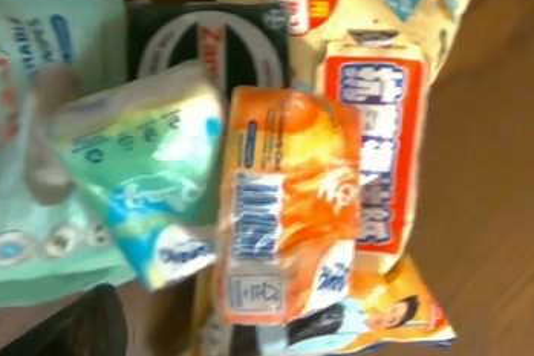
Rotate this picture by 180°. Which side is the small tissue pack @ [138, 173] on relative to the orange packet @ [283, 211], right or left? Right
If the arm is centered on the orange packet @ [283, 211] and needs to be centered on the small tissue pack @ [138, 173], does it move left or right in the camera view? Left
